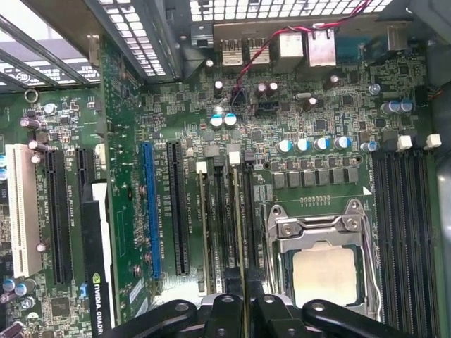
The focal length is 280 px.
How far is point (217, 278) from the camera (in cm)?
18.9
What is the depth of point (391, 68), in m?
0.201
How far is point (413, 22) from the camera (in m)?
0.173
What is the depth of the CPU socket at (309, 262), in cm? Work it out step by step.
Actual size ≈ 7.4 cm
Endpoints: (267, 265), (373, 258)
Size in the image = √((373 - 267)² + (265 - 258)²) = 106 px
Distance from the camera = focal length × actual size / size in the image = 280 × 7.4 / 106 = 19.5 cm
